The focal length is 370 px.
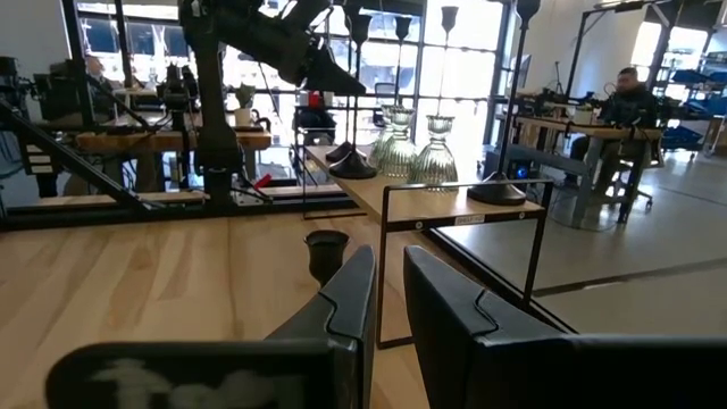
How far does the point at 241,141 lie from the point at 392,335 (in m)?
1.435

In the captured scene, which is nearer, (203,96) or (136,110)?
(203,96)

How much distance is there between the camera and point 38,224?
0.635 meters

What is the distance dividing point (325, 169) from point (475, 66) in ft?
14.410

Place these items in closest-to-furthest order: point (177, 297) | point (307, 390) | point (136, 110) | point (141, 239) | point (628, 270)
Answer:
point (307, 390) < point (177, 297) < point (141, 239) < point (136, 110) < point (628, 270)

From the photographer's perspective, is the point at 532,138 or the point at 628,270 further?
the point at 532,138

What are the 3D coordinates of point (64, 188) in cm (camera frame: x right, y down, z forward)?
(-130.6, -6.3, 160.6)

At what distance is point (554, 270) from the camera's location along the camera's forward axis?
241.3 centimetres

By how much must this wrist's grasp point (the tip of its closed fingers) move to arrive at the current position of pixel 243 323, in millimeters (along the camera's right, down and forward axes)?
(-146, 121, 316)

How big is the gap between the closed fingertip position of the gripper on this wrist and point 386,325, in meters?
0.350

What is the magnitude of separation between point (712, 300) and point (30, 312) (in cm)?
302.2

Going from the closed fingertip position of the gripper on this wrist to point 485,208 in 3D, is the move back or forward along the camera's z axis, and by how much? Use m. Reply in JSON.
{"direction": "forward", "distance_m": 0.299}

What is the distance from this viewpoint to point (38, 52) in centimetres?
276.2

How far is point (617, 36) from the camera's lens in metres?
3.833

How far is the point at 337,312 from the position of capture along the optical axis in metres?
0.066

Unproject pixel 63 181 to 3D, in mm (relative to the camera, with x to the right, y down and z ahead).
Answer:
(-1308, -92, 1602)

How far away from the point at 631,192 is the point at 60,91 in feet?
13.637

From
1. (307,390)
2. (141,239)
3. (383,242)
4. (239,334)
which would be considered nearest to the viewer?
(307,390)

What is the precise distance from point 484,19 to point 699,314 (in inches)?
139.11

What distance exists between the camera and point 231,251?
1.957ft

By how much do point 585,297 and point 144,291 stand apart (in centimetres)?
232.6

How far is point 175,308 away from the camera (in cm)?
44.4

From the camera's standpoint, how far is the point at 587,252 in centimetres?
270.7

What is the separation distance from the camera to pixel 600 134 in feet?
9.707

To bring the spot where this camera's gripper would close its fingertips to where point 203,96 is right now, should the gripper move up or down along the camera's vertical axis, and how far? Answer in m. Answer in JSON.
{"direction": "up", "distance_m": 0.211}

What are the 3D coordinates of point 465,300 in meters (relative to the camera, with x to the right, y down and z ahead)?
(0.020, 0.019, 0.072)

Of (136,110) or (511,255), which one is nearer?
(136,110)
